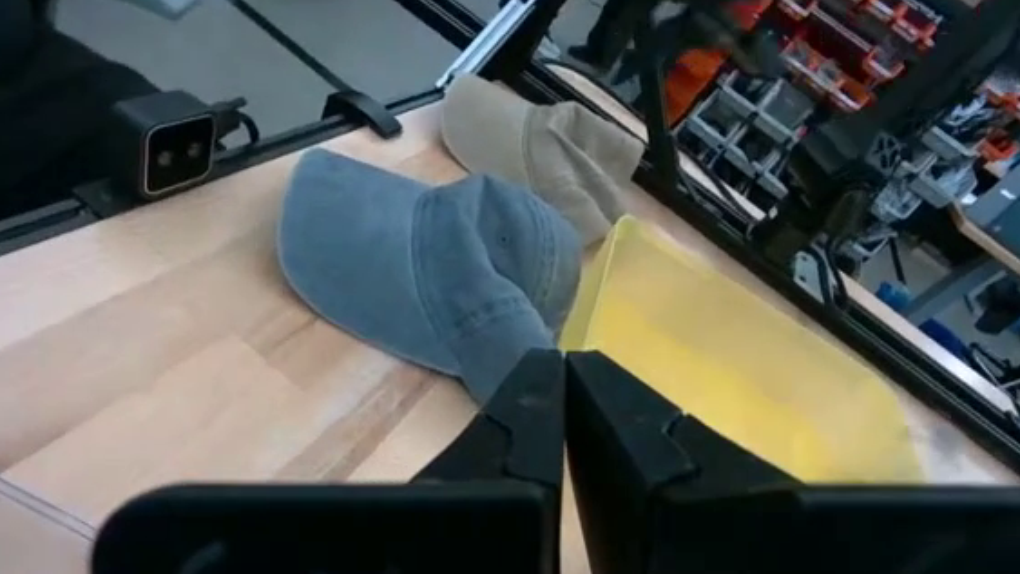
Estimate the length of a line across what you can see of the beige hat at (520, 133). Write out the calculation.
True size ≈ 17.3 cm
Edges: (450, 89), (620, 197)
Size in pixels = √((620 − 450)² + (197 − 89)²) = 201 px
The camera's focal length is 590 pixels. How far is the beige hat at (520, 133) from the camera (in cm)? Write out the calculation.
Distance from the camera = focal length × true size / size in pixels = 590 × 17.3 / 201 = 50.8 cm
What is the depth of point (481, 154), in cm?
48.7
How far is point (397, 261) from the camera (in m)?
0.32
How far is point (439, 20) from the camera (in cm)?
64.7
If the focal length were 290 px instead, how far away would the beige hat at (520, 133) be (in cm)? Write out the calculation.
Distance from the camera = focal length × true size / size in pixels = 290 × 17.3 / 201 = 25.0 cm
